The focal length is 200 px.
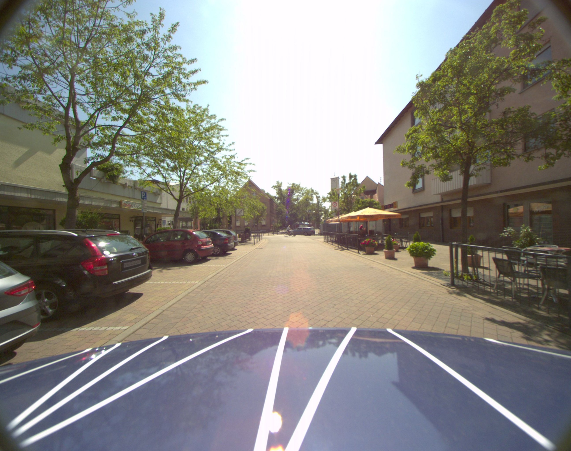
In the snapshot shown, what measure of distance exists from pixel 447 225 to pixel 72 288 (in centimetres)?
1825

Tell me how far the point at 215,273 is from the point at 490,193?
1333 centimetres

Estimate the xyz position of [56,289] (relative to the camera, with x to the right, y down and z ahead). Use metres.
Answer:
(-3.66, 0.98, 3.18)

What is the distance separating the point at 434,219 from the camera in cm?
1530

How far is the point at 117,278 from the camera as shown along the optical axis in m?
3.79

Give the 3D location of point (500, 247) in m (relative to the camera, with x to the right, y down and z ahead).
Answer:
(10.94, 1.00, 10.25)

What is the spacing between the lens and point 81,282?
337cm

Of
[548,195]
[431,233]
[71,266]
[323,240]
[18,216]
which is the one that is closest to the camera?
[71,266]

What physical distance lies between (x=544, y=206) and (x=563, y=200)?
707 millimetres

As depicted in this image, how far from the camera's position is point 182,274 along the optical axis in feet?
23.6

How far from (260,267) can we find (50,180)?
1284cm

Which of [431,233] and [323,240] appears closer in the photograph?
[431,233]

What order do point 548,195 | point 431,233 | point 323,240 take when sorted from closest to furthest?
point 548,195, point 431,233, point 323,240

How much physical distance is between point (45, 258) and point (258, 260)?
753cm

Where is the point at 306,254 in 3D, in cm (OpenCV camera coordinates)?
(113, 153, 1132)

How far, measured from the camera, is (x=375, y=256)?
10.0 metres

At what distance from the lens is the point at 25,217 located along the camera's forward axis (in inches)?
390

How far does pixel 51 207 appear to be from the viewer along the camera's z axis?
10976 millimetres

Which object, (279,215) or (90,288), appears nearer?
(90,288)

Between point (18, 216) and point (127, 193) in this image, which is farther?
point (127, 193)

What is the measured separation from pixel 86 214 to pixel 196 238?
5.69m

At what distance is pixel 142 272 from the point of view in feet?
14.7

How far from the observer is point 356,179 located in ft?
73.9
